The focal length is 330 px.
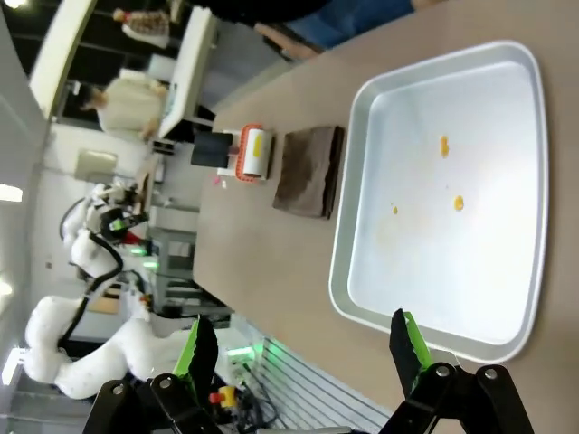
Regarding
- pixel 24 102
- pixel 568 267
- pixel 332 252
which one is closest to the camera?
pixel 568 267

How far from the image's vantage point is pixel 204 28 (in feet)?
5.719

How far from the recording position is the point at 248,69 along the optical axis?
10.160ft

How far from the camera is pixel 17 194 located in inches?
132.50

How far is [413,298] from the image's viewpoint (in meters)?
0.386

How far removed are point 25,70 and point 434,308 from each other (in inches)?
228.94

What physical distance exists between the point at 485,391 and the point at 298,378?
0.785 metres

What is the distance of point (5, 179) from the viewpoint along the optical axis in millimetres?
2872

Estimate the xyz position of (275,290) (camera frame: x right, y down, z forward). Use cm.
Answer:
(-2.9, 13.7, 66.3)

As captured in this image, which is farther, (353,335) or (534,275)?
(353,335)

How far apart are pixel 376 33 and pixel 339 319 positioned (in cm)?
48.7

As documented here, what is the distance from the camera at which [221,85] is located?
3627 millimetres

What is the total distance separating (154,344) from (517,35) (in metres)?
1.003

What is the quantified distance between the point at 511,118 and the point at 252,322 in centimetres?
63.6

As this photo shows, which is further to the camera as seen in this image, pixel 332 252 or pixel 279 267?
pixel 279 267

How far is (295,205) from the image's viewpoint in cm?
62.0

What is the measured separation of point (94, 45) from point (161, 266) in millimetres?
4438

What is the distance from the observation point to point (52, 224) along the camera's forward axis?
4227mm

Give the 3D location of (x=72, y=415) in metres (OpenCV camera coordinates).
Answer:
(-2.550, 2.260, 2.819)

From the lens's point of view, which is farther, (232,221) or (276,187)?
(232,221)

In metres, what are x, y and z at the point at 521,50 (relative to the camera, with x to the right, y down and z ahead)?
(0.256, -0.192, 0.265)

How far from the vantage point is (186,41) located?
201.4 cm

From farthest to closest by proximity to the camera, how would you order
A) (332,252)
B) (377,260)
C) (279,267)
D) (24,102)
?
1. (24,102)
2. (279,267)
3. (332,252)
4. (377,260)
